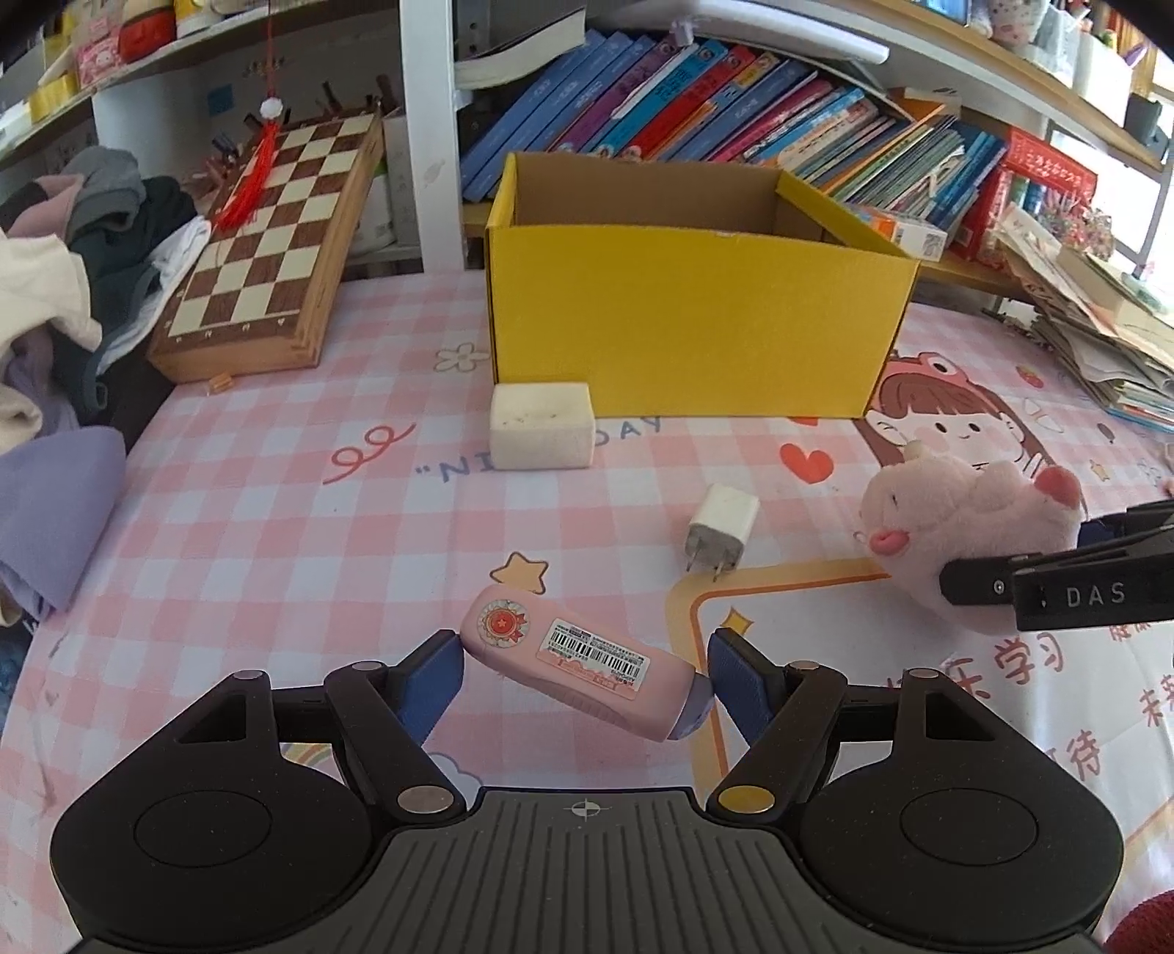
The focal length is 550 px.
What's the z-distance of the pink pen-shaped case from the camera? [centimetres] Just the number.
13.8
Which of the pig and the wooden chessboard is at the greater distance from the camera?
wooden chessboard
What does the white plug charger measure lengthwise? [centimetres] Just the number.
3.9
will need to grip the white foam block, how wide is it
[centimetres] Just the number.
5.3
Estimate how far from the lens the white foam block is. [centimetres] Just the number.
26.8
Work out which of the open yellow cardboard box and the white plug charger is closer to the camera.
white plug charger
